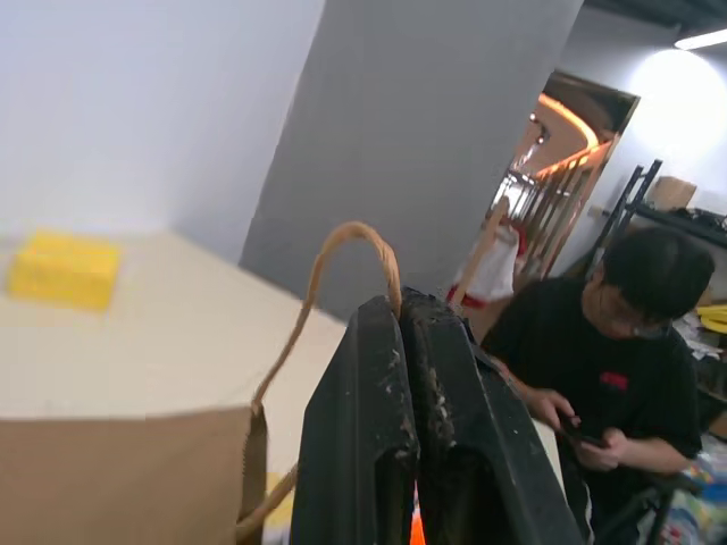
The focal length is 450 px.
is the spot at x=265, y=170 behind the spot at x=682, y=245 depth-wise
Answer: yes
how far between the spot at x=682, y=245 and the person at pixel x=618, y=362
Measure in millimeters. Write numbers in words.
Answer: two hundred sixty-nine millimetres
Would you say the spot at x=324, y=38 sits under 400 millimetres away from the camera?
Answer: no
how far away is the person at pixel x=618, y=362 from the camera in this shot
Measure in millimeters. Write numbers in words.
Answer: nine hundred thirty-nine millimetres
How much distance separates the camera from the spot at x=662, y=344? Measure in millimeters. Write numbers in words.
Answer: nine hundred thirty-six millimetres
